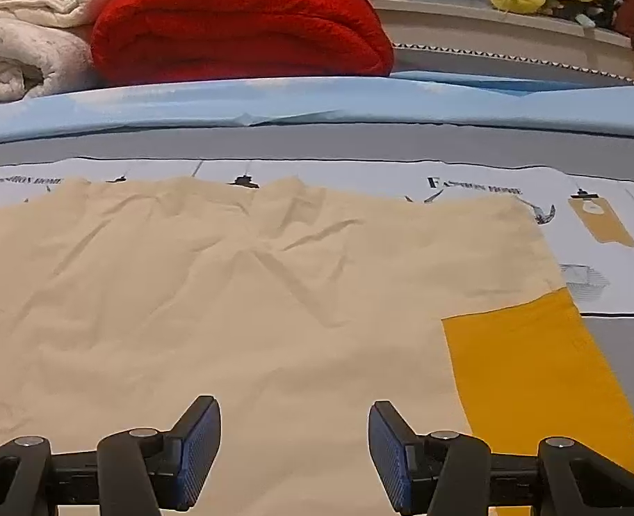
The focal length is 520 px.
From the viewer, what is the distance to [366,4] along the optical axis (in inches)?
37.46

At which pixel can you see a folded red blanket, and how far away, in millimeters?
(245, 24), 855 millimeters

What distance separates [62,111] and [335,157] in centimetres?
51.4

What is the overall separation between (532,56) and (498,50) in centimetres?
10.6

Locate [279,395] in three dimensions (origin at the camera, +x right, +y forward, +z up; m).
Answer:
(-0.024, 0.320, -0.086)

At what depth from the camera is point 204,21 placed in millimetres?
853

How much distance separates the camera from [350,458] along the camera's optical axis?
0.285 m

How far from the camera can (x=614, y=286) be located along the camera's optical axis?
1.493 ft

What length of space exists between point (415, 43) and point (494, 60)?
22.3cm

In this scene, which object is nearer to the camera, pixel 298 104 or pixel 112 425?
pixel 112 425

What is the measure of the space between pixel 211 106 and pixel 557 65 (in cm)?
102.5

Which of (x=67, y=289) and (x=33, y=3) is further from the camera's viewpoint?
(x=33, y=3)

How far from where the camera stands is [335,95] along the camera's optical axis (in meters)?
0.868

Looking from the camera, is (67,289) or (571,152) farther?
(571,152)

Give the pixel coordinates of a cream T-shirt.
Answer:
(229, 308)

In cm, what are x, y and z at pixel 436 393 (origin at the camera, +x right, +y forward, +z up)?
(7.9, 32.9, -8.8)

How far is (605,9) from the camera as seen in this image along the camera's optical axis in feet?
4.245

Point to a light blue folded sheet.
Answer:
(299,106)

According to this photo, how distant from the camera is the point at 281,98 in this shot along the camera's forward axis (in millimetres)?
858

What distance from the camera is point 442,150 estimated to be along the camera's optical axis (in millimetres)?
736
